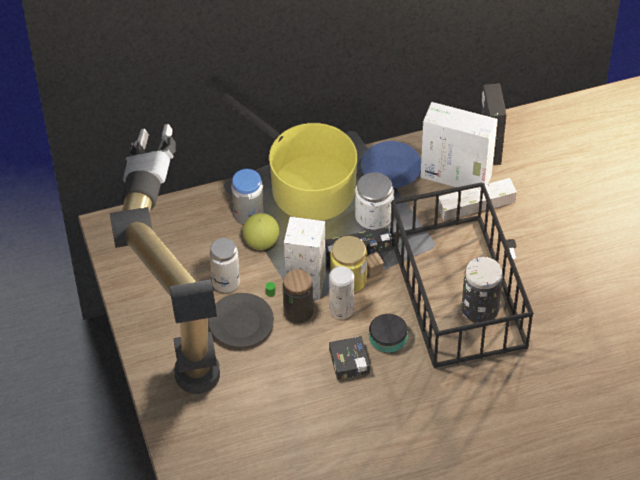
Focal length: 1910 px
Operator: the depth at the box at (306, 250)? Answer in meters. A rough figure will do.
Robot: ~4.1 m.
Operator: How far does the camera sit from the jar at (482, 290)? Answer in meters. A rough figure will do.
Robot: ~4.1 m.
Operator: how far away is point (551, 329) from the camera in this shot
Answer in meters. A rough figure will do.
Robot: ~4.2 m.
Operator: depth from camera for point (393, 323)
Answer in meters. A rough figure will do.
Robot: ~4.2 m.
